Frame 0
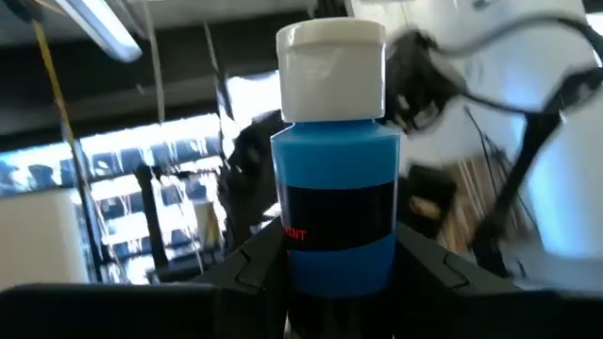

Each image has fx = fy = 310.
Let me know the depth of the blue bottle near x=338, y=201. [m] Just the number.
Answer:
0.07
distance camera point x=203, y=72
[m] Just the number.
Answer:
3.31
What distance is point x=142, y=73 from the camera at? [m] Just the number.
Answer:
3.17
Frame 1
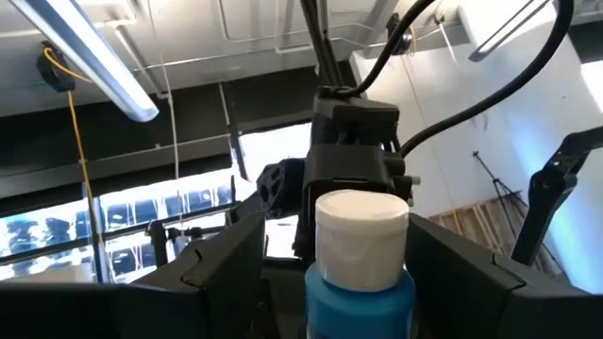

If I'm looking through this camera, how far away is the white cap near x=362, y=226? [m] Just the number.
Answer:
0.07
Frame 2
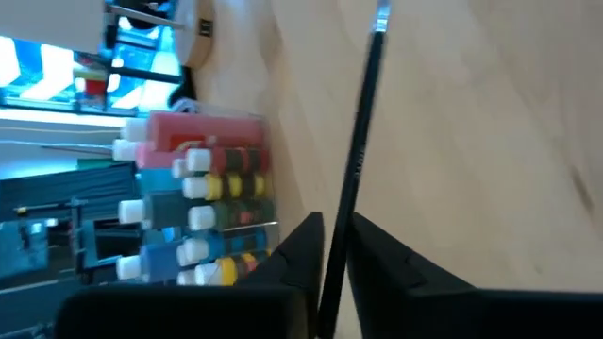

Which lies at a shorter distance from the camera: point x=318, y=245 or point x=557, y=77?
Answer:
point x=318, y=245
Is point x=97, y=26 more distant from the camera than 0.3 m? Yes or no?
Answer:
Yes.
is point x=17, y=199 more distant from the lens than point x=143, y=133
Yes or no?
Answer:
Yes.
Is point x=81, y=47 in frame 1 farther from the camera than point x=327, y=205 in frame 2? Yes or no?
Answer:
Yes.
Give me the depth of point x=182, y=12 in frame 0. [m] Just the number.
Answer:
3.14
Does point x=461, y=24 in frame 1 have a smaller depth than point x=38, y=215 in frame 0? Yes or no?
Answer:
No.
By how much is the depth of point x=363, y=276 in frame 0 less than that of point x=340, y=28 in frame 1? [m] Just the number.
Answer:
2.97
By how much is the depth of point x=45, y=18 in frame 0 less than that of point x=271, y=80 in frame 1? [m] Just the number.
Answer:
0.98
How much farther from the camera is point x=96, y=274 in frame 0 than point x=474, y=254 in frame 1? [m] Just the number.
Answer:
2.97
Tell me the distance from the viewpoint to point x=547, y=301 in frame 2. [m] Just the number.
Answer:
0.03
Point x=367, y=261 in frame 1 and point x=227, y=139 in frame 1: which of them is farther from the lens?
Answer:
point x=227, y=139 in frame 1
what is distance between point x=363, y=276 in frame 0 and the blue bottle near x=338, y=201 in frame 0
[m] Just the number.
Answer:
0.02
